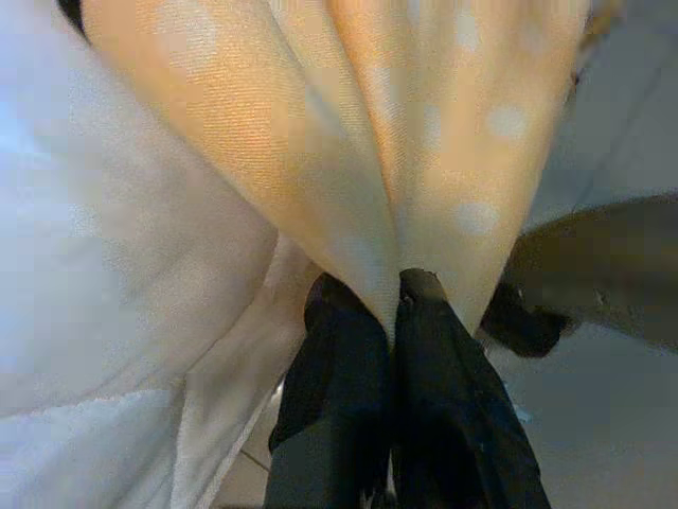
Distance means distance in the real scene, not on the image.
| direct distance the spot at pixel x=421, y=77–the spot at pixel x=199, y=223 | 59 mm |
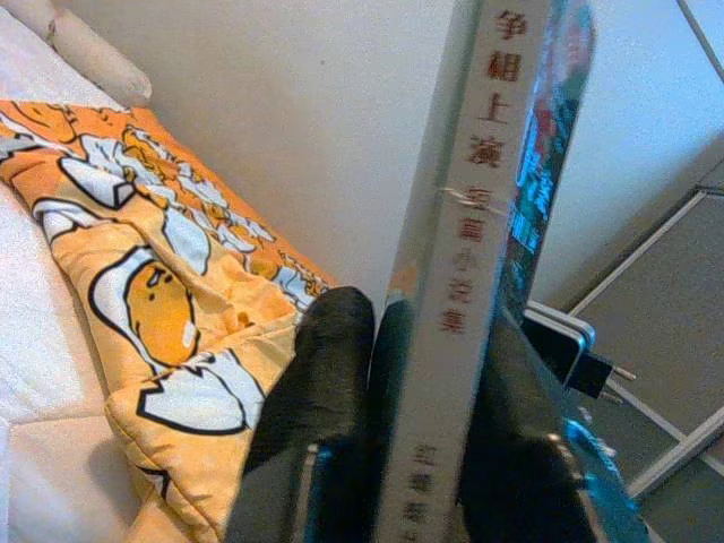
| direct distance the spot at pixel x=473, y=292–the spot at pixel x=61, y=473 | 419 mm |
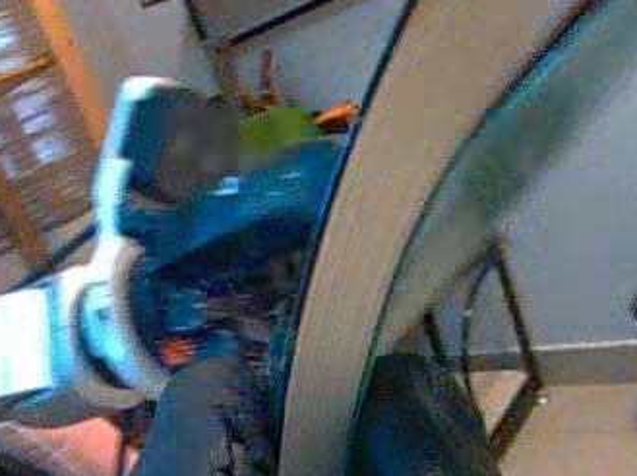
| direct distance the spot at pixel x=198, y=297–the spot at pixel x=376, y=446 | 175 mm |
